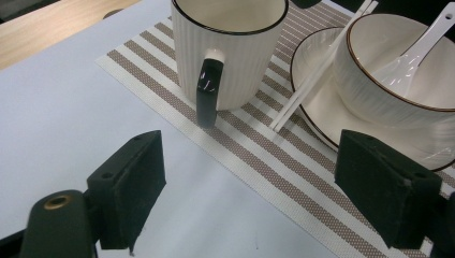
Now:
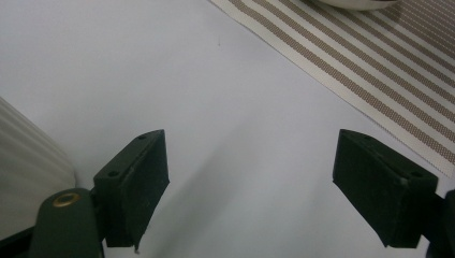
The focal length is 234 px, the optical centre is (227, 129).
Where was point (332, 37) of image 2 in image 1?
hidden
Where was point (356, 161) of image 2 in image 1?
on the gripper
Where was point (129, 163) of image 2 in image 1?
on the gripper
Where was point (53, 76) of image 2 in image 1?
out of view
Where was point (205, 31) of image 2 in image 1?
[240, 227]
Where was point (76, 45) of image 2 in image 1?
out of view
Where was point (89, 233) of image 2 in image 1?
on the gripper
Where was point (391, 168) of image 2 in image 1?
on the gripper
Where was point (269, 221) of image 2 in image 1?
out of view
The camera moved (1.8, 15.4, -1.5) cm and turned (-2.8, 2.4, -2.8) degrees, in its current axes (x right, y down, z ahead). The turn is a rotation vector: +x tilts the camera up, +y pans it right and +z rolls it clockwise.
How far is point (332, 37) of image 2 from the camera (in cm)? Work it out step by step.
Match in image 1: hidden, so can't triangulate
Depth by eye ≈ 23.1 cm
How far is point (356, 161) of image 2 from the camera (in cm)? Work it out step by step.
Match in image 1: it moves with the camera, so can't triangulate
Depth by eye ≈ 7.2 cm
